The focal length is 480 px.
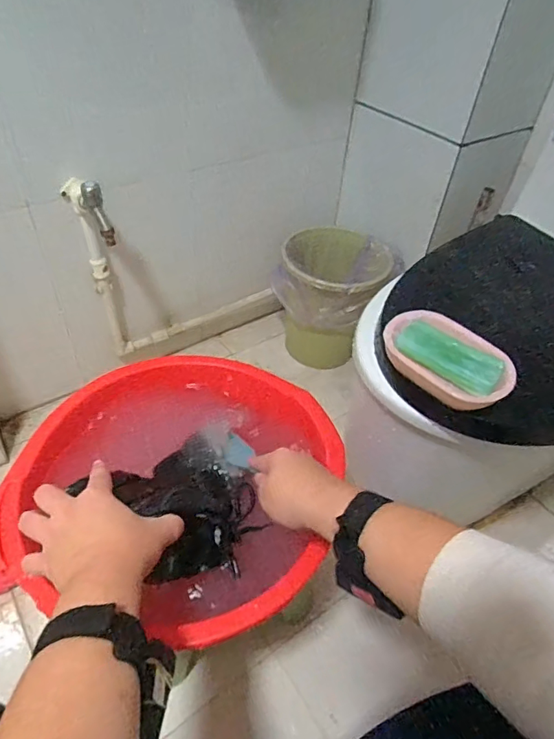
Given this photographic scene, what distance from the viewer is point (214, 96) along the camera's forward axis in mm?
913

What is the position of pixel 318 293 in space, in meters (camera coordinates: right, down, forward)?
(0.089, -0.164, 1.036)

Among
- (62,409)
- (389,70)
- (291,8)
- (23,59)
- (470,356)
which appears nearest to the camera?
(470,356)

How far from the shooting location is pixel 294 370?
121.5 cm

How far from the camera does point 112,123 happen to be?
829 mm

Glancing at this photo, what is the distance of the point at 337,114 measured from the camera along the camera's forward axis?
1075 millimetres

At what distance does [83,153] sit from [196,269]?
341 mm

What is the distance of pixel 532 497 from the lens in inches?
37.88

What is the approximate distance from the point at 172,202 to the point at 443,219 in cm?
56.7

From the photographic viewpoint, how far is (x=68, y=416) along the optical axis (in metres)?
0.60

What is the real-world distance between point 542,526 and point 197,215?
933 millimetres

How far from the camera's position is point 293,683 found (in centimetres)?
72.5

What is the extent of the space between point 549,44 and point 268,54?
0.52 m

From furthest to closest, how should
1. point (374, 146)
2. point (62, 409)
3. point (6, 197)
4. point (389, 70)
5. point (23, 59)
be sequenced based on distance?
point (374, 146), point (389, 70), point (6, 197), point (23, 59), point (62, 409)

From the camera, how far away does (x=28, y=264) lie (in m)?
0.85

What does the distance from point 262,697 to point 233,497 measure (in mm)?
368

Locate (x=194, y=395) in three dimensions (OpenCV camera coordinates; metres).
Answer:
(-0.115, 0.037, 0.668)

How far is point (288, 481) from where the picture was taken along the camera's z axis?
1.493ft

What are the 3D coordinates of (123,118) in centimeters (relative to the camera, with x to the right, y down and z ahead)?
(-26.8, -44.0, 84.1)

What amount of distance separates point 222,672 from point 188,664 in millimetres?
53

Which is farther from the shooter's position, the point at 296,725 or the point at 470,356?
the point at 296,725

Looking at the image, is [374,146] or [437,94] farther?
[374,146]
